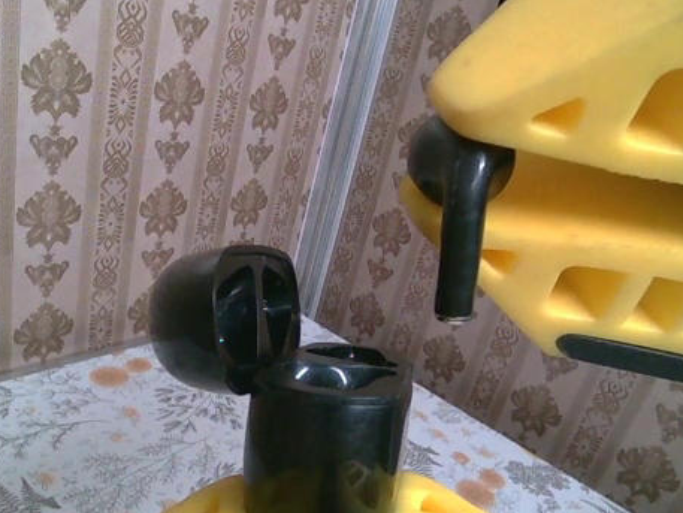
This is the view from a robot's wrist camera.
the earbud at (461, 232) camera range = 8.3cm
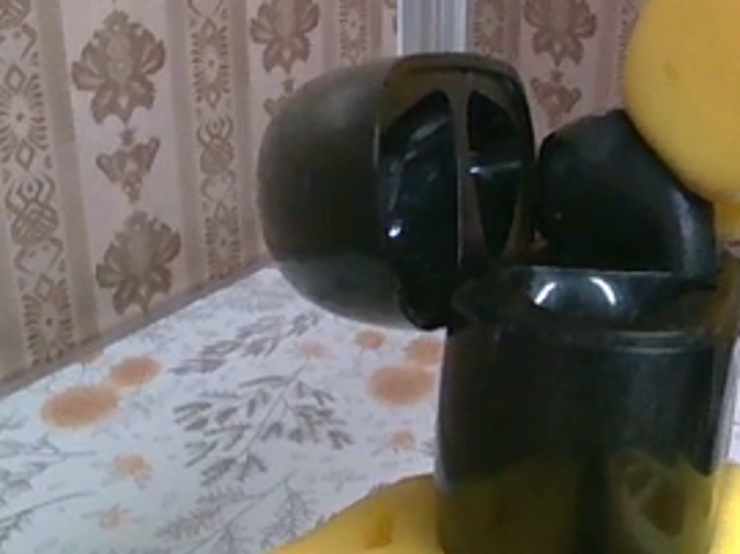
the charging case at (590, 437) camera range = 6.7cm
